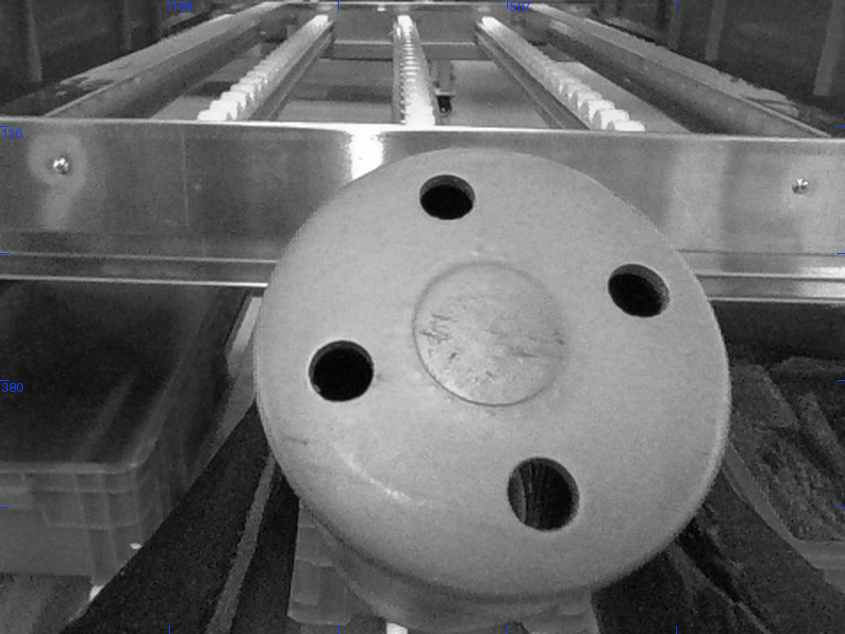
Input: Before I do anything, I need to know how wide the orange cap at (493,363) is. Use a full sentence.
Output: The real-world width of the orange cap at (493,363) is close to 4 cm.
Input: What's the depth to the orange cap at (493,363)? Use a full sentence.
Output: The picture puts the orange cap at (493,363) at a depth of 6 cm.
